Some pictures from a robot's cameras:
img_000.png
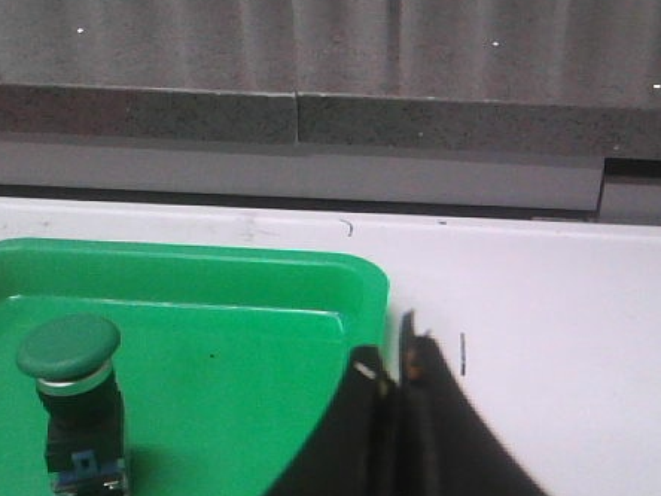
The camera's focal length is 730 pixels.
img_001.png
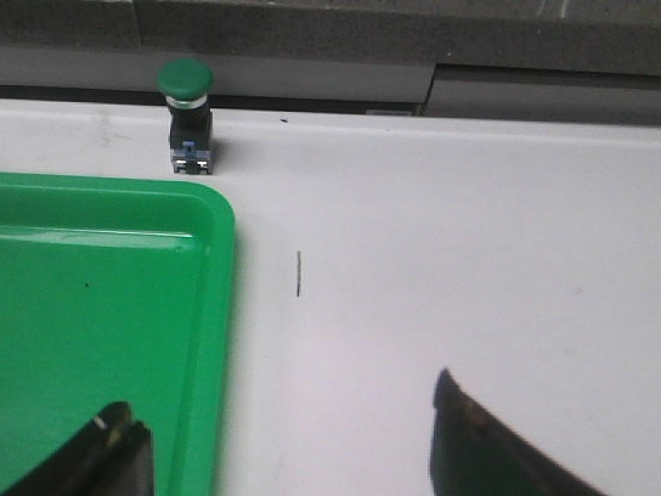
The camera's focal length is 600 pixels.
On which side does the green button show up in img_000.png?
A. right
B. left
B
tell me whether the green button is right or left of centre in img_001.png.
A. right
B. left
B
